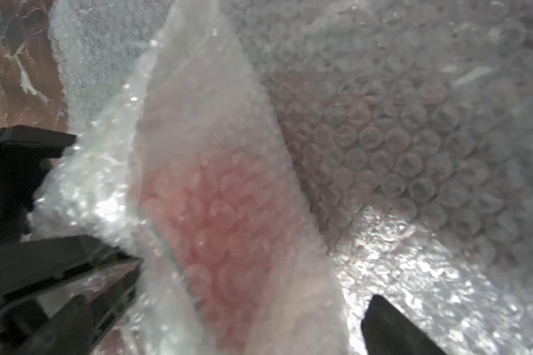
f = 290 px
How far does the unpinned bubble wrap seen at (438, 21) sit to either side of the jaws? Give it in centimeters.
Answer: 8.4cm right
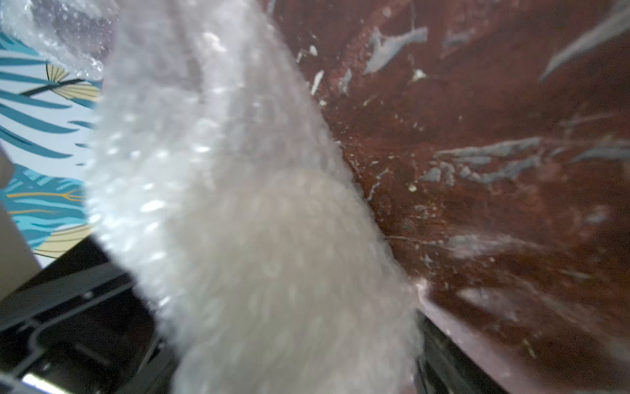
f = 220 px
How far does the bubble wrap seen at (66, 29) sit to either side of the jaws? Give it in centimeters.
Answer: 27.5cm left
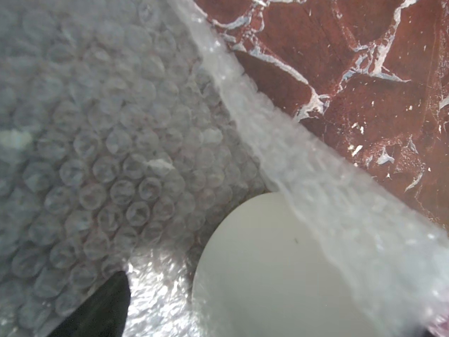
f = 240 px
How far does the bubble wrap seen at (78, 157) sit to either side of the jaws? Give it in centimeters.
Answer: 6.0cm left
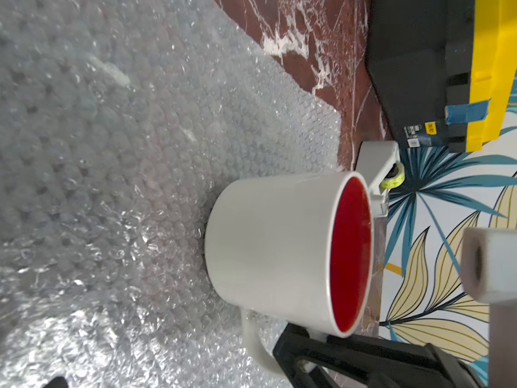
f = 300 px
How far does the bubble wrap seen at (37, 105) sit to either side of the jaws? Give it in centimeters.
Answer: 7.0cm left
